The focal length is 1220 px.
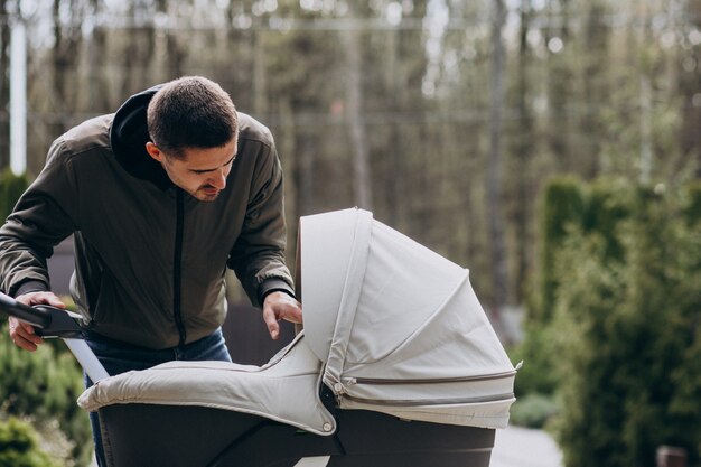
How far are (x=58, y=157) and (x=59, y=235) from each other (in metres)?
0.21

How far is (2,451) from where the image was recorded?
17.4 ft

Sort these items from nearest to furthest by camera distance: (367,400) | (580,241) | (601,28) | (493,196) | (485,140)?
(367,400) → (580,241) → (493,196) → (601,28) → (485,140)

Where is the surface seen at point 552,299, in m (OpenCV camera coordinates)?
(2.64, 0.86, 15.92)

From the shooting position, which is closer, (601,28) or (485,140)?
(601,28)

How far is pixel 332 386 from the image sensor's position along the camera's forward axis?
2.58m

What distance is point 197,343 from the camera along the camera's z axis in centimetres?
331

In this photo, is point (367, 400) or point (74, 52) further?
point (74, 52)

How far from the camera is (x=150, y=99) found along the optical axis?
3.06m

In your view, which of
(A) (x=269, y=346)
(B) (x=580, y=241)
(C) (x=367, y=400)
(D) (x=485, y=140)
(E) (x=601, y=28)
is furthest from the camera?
(D) (x=485, y=140)

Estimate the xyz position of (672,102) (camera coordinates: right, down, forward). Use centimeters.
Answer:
(260, -106, 987)

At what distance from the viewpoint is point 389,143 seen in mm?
31125

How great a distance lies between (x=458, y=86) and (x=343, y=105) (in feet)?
11.8

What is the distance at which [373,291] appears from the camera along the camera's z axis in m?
2.72

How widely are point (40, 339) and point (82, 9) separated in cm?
2106

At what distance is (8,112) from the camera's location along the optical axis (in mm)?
21141

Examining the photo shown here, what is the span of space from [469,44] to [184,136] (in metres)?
28.2

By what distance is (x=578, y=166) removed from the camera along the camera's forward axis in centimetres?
3209

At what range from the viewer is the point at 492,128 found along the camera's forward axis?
21.9m

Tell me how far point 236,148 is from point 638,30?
2443 cm

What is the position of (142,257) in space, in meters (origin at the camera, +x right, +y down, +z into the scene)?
(-0.52, 0.06, 3.06)

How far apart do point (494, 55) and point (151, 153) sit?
19691 mm
